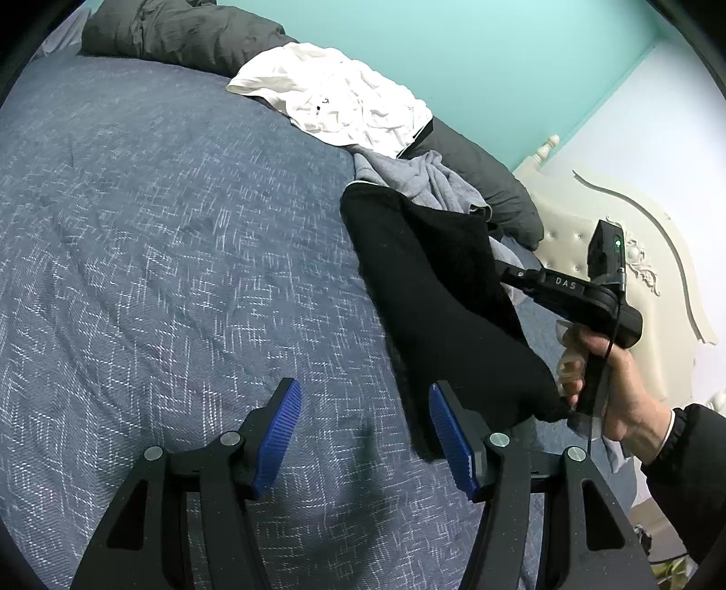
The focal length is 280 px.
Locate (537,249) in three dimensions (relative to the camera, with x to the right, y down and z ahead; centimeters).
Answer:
(76.9, -26.6, 105.7)

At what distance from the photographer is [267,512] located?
10.3 centimetres

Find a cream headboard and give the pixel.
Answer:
[635, 254]

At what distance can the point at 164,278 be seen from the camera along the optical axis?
5.24 inches

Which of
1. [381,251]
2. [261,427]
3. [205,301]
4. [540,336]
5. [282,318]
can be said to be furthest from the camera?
[540,336]

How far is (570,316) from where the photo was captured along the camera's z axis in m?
0.213

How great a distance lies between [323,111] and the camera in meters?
0.451

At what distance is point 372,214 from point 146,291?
23.3 cm

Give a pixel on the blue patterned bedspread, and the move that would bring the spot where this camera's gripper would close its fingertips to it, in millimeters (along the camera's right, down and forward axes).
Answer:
(159, 227), offset (-139, -90, 17)

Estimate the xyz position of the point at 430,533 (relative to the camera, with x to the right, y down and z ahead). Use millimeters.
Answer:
(47, 159, 146)

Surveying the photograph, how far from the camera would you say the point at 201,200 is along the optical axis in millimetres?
186

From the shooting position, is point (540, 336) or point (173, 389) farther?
point (540, 336)

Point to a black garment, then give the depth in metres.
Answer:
(431, 295), 0.231 metres

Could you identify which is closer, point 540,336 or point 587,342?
point 587,342

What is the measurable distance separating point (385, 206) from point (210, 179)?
189mm

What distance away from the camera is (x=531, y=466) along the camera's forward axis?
64 millimetres

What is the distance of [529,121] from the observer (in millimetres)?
955

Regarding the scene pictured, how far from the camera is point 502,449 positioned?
6.9 centimetres

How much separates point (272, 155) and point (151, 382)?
0.299m

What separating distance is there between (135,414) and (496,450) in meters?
0.145
